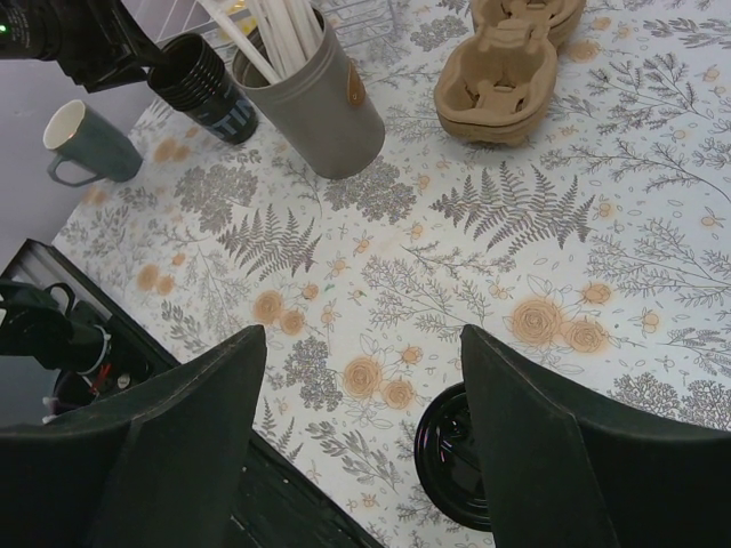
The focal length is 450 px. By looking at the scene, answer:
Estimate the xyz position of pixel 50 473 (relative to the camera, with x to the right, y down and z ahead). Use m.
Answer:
(-0.036, 0.022, 0.050)

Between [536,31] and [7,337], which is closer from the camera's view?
[536,31]

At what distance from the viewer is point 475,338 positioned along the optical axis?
0.427 ft

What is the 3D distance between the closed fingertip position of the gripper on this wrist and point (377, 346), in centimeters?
30.4

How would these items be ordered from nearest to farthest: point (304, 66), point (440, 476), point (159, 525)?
point (159, 525), point (440, 476), point (304, 66)

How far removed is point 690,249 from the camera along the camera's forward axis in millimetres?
369

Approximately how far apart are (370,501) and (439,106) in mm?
374

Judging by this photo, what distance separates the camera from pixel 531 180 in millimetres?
445

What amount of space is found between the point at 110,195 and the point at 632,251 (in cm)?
73.9

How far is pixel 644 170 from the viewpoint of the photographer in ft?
1.329

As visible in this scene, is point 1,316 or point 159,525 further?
point 1,316

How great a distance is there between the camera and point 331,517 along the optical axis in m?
0.410

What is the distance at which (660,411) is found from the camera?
33.9cm

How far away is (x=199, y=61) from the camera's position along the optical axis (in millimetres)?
517

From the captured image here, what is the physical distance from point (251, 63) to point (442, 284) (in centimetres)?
30.5

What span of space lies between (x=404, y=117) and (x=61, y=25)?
355 millimetres

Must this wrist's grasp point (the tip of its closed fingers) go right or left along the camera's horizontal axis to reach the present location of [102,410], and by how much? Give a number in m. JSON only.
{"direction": "left", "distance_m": 0.045}

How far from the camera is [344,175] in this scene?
53.6 cm

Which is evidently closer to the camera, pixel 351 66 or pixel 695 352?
pixel 695 352

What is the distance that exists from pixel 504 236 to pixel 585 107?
0.159 m

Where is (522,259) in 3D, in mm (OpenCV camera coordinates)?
(147, -18, 421)

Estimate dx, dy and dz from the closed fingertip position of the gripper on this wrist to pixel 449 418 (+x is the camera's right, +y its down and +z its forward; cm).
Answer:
(5.6, 7.2, 14.2)

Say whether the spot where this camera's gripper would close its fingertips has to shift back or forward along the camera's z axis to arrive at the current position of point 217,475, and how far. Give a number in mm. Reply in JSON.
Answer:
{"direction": "back", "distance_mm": 47}

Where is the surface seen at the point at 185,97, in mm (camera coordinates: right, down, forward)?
(-218, -219, 537)

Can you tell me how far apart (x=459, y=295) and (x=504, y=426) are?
337 mm

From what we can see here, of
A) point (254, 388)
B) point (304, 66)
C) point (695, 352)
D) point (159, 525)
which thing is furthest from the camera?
point (304, 66)

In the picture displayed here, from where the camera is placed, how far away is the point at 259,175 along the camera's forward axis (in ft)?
1.970
